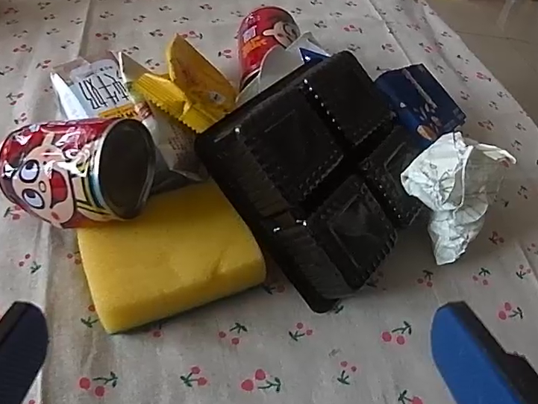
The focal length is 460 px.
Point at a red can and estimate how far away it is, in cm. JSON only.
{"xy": [74, 172], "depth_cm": 20.7}
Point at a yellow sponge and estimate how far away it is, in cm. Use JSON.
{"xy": [167, 265], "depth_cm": 21.8}
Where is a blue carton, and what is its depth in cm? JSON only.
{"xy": [420, 101], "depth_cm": 28.8}
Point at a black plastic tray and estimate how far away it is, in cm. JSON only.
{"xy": [317, 172], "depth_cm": 22.0}
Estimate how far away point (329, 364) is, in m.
0.218
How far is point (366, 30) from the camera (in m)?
0.432
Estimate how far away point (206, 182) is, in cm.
25.2
